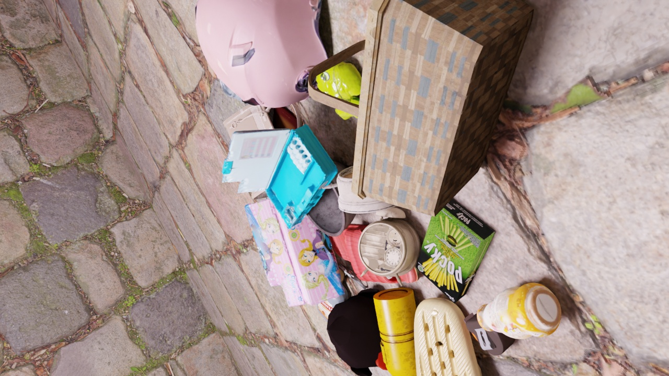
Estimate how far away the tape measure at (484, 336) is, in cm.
67.4
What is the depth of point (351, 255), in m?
0.823
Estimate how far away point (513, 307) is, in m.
0.564
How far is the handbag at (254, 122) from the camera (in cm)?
92.3
